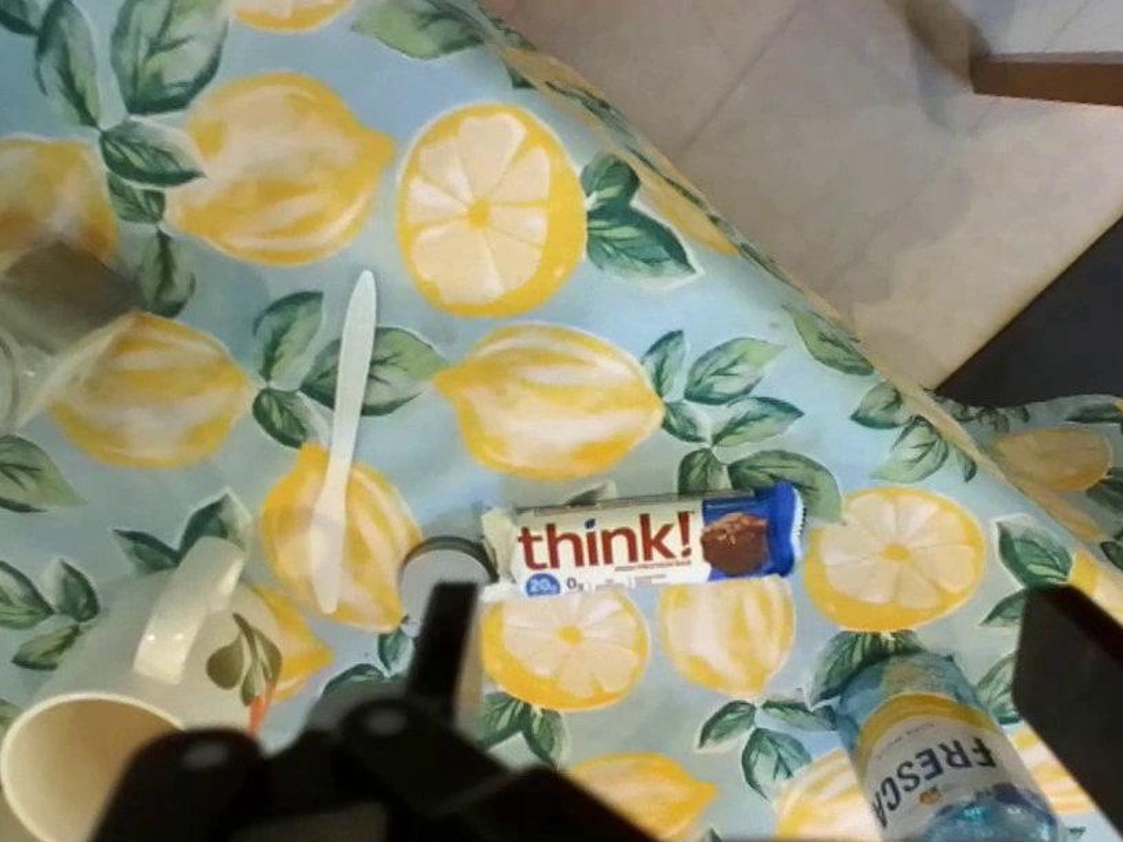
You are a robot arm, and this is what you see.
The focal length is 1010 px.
**Question:** Which side, left or right, should the arm veer to avoid clipping the white plastic knife seen at (x=362, y=304)?
**Answer:** Right

**Question:** Which is safer from a crop that removes the bottom part of the photo, the white plastic knife seen at (x=362, y=304) or the candy bar seen at (x=687, y=538)?
**Answer:** The white plastic knife

**Question:** Tapping the candy bar seen at (x=687, y=538) on its left side as the camera sees it: will that move the candy bar seen at (x=687, y=538) away from the white plastic knife seen at (x=362, y=304)?
**Answer:** Yes

